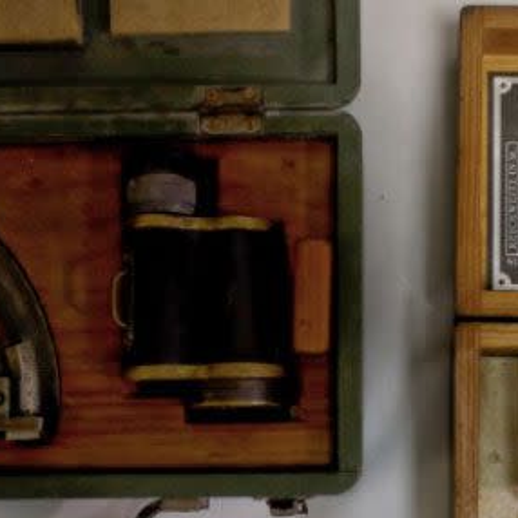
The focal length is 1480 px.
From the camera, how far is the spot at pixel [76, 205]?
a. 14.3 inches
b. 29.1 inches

b. 29.1 inches

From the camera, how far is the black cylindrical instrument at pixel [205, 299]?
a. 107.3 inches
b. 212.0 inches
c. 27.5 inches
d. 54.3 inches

c. 27.5 inches

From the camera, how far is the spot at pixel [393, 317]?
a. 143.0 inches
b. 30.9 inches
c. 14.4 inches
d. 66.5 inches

b. 30.9 inches

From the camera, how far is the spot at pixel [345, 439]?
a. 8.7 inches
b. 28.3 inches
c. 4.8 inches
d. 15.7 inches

b. 28.3 inches

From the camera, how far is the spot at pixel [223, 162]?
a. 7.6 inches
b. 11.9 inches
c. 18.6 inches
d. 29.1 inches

d. 29.1 inches

